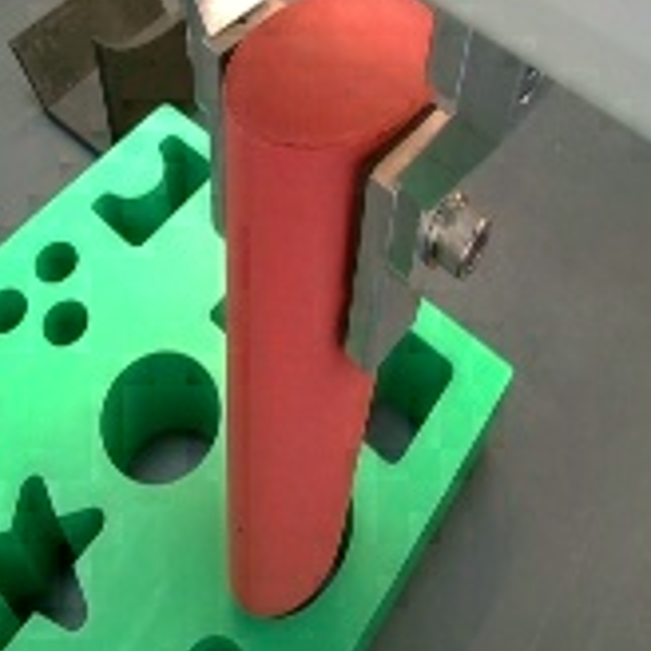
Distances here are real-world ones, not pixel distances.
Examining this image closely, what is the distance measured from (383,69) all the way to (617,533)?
249mm

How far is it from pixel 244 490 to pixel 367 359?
0.059m

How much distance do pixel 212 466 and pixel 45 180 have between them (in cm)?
23.3

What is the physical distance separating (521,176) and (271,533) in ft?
1.026

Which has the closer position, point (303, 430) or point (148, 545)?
point (303, 430)

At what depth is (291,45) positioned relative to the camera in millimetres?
139

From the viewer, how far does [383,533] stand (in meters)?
0.250

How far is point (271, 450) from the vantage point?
0.174 m

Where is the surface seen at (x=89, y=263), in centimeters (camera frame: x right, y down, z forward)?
(-11.9, -2.3, 30.7)

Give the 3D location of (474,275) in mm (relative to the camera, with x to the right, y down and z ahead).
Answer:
(90, -22, 390)

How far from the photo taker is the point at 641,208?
431 mm

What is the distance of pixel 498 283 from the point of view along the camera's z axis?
389mm

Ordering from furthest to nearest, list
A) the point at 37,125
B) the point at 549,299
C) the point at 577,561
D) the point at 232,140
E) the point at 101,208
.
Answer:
the point at 37,125 → the point at 549,299 → the point at 101,208 → the point at 577,561 → the point at 232,140

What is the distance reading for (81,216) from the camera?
32.2 cm

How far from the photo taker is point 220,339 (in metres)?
0.290

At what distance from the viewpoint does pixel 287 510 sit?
0.613ft

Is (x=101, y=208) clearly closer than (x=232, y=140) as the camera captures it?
No

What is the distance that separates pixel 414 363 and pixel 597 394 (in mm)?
115

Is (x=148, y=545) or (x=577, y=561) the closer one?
(x=148, y=545)

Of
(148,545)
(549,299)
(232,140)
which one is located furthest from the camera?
(549,299)

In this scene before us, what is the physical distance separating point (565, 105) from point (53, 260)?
0.369 m

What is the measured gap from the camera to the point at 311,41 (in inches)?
5.59

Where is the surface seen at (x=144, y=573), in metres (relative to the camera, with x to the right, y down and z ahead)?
(-0.070, 0.073, 0.233)
